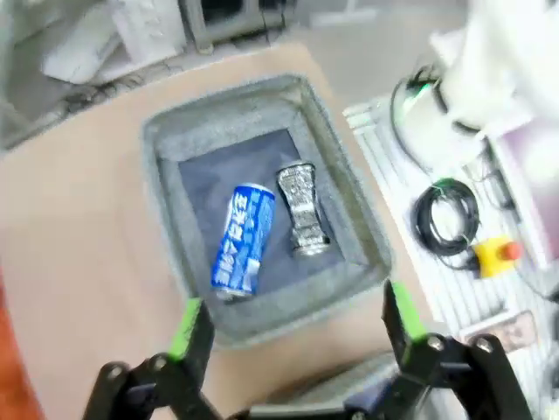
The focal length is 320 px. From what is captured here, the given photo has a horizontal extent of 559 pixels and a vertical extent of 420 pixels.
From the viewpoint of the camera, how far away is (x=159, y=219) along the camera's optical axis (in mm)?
313

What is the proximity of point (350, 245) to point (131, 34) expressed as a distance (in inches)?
57.99

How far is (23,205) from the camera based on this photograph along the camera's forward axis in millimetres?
377

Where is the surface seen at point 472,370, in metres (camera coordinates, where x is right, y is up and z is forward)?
(0.061, -0.049, 0.079)

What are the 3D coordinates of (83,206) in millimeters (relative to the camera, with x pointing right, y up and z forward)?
(-280, 13, 389)

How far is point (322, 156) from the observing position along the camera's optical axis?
421mm

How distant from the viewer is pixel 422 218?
54.8 cm

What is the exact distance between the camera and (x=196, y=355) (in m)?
0.11

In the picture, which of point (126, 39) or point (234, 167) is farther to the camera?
point (126, 39)

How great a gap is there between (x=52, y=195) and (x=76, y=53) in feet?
5.13

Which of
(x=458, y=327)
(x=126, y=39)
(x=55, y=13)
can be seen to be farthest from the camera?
(x=55, y=13)

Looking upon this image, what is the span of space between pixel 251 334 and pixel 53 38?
7.731 ft

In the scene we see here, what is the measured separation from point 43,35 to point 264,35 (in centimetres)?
164.5

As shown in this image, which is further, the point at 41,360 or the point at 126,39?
the point at 126,39

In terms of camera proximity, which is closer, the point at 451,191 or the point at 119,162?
the point at 119,162

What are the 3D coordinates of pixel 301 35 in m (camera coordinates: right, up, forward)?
(0.116, 0.984, 1.542)

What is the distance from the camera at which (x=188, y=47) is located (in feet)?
4.97

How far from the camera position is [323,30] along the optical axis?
156.9cm

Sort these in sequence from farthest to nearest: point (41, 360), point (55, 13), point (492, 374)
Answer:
point (55, 13), point (41, 360), point (492, 374)

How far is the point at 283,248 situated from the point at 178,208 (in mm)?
144

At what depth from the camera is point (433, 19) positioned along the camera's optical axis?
1.72 meters

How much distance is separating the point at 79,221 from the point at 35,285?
4.79 inches

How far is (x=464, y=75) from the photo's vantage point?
1.255 ft
